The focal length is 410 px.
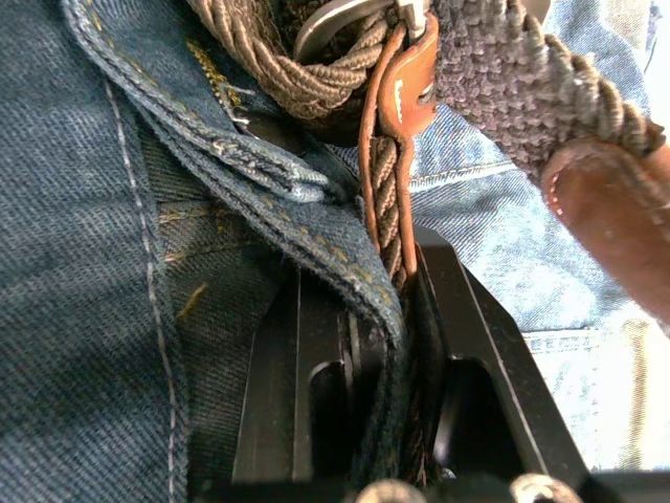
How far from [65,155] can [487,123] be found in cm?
8.0

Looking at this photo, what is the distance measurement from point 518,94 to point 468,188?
54 mm

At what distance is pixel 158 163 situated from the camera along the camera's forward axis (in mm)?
79

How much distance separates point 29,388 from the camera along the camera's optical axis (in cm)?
6.4

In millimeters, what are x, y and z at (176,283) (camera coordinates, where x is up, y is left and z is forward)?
(-6, 30, 79)

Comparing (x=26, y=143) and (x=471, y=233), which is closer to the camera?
(x=26, y=143)

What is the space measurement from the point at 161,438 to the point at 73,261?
3.4cm

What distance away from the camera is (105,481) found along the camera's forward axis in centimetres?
6.5

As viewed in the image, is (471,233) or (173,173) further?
(471,233)

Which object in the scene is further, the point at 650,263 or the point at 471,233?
the point at 471,233

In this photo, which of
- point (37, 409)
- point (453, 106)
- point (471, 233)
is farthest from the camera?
point (471, 233)

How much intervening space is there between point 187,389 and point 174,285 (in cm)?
1.9

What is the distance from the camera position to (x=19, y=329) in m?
0.065

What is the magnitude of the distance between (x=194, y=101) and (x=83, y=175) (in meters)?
0.024

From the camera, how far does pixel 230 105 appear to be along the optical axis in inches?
3.24

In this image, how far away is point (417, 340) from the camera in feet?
0.222

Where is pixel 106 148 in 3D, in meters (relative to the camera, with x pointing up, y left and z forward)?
(0.019, 0.042, 0.075)

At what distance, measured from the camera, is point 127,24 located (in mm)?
76

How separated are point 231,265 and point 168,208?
0.017m

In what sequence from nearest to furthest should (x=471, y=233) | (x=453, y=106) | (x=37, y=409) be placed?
(x=37, y=409) < (x=453, y=106) < (x=471, y=233)

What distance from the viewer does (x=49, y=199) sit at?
70 millimetres

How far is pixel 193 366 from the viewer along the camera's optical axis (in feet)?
0.257

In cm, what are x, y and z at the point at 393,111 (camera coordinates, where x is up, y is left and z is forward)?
(2.5, -1.1, 7.4)
